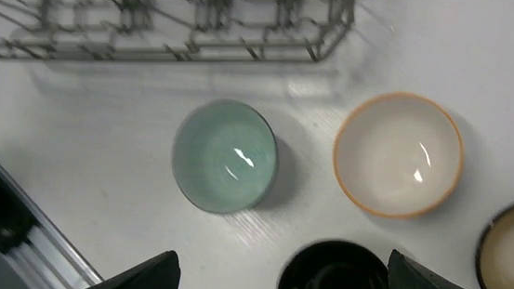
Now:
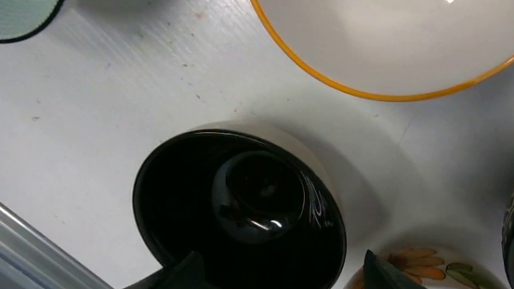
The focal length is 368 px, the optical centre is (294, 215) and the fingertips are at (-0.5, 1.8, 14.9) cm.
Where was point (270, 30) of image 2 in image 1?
[345, 192]
